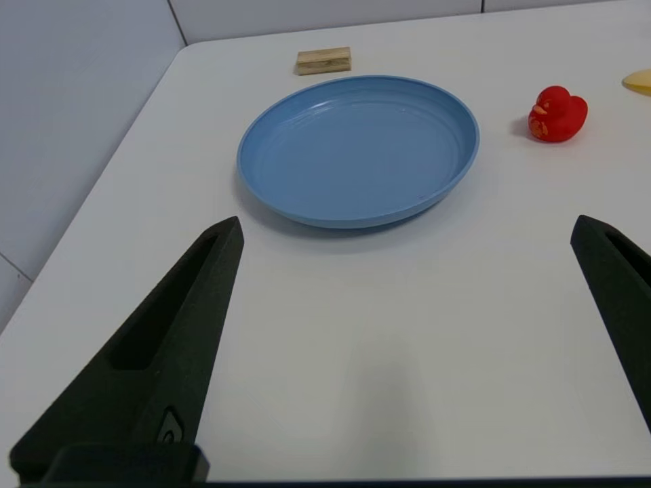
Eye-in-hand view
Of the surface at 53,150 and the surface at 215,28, the surface at 53,150 is higher.
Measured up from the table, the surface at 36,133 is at 63 mm.
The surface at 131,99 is 15 mm above the table.
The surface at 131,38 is 59 mm above the table.
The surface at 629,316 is 148 mm above the table.
